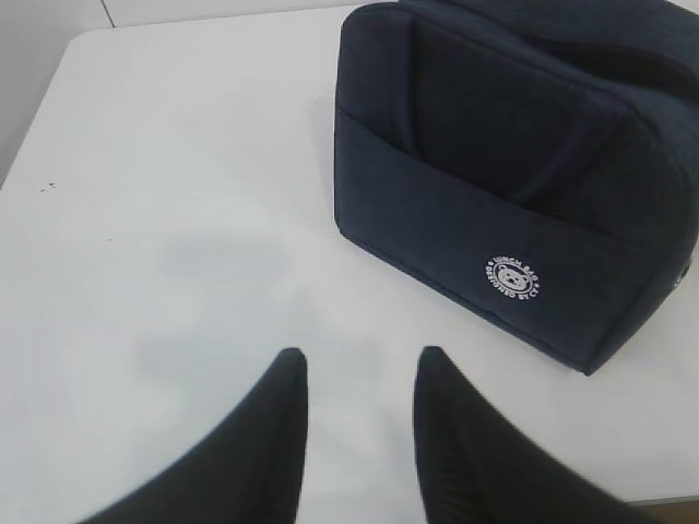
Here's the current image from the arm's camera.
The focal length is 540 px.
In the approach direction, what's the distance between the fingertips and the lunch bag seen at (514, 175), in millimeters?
175 mm.
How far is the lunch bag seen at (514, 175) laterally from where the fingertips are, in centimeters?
Right by 8.3 cm.
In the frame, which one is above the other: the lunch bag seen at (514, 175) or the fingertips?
The lunch bag seen at (514, 175).
